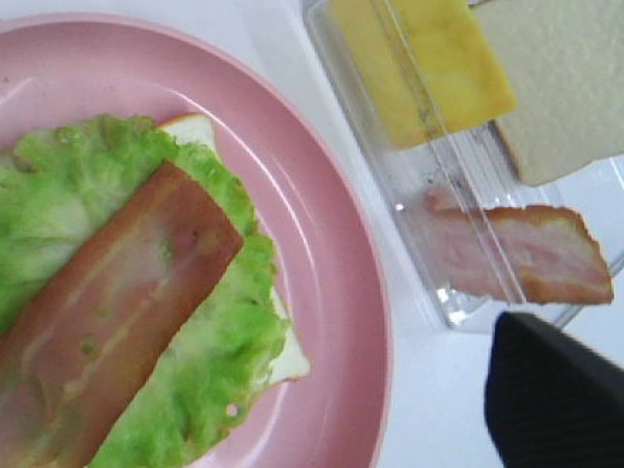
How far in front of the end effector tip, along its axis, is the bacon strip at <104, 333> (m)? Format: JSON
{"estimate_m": 0.081}
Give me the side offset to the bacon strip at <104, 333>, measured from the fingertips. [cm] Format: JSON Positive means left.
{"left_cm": 3.9}
